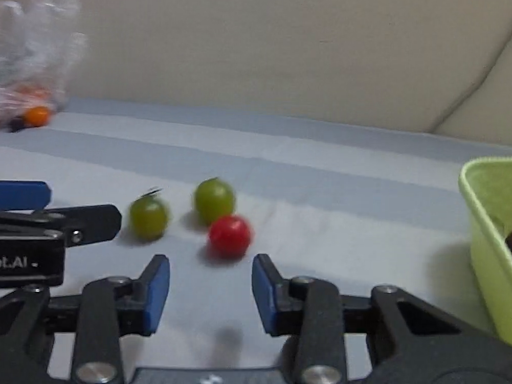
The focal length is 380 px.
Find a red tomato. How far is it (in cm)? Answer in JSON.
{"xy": [228, 236], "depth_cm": 21.1}
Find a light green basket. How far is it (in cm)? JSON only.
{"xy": [493, 254], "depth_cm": 13.3}
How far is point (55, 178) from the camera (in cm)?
33.0
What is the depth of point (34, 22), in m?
0.46
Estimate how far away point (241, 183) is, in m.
0.29
